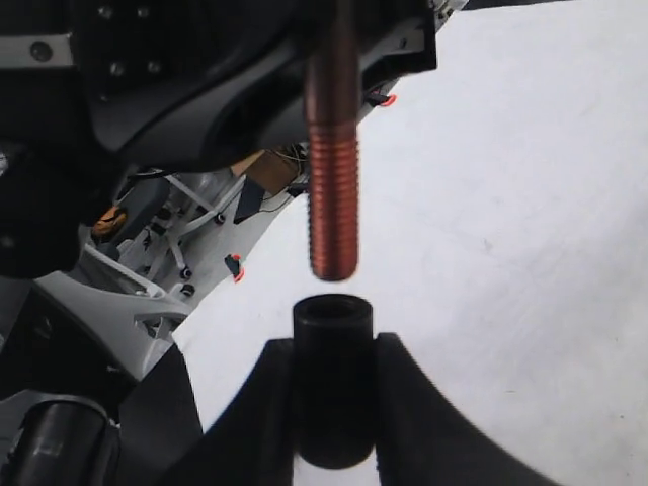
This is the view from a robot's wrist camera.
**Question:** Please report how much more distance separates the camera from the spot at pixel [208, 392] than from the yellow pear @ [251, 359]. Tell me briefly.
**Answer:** I can't find the yellow pear in this picture.

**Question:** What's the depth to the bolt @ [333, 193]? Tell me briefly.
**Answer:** It's about 9.0 centimeters away.

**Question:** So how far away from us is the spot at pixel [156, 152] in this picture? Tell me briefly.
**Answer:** 11.4 centimeters, roughly.

